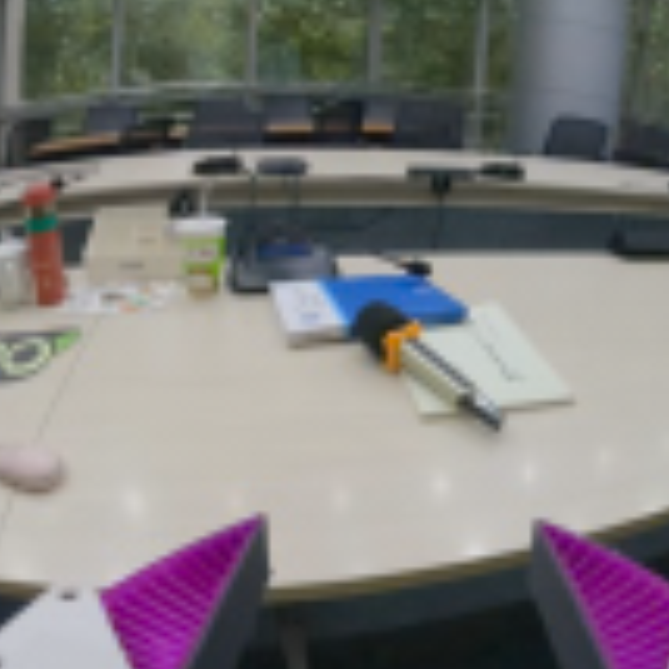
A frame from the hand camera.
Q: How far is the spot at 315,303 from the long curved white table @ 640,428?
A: 1.7 feet.
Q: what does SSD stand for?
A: solid-state drive
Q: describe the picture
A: A gripper with purple ridged fingers faces a curved meeting-room table holding a microphone, papers, bottles and other items, with chairs and big windows behind.
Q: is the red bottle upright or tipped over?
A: upright
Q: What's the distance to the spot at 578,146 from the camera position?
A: 11.4 feet.
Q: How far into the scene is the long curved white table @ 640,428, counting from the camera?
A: 2.0 feet.
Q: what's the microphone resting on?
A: It's lying across the blue item and the pale paper or notebook on the table.
